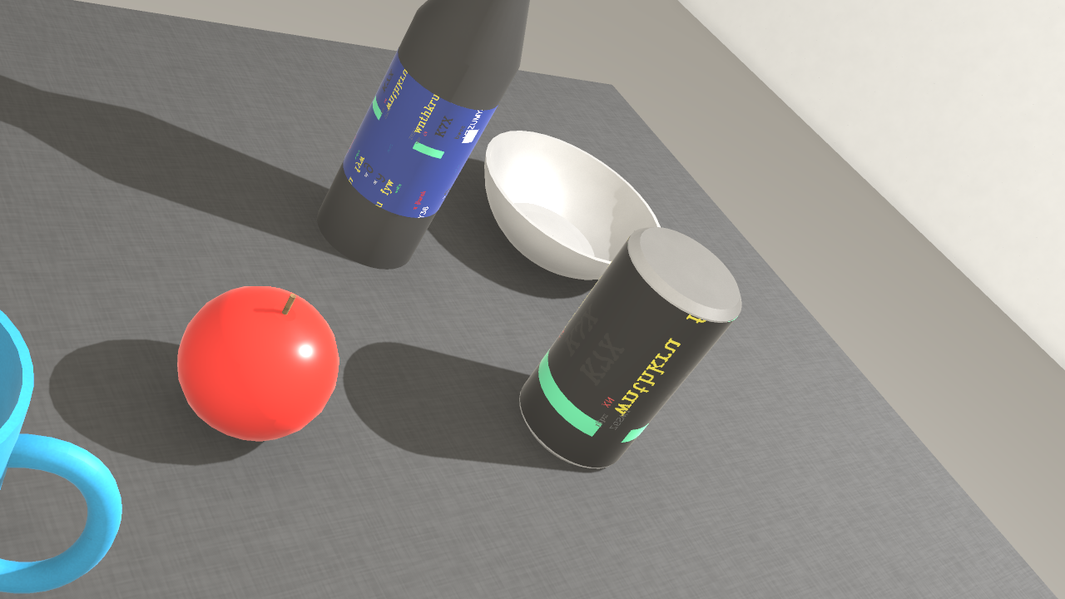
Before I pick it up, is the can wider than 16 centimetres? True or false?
false
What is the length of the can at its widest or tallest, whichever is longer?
13.2 centimetres
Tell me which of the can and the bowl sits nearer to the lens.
the can
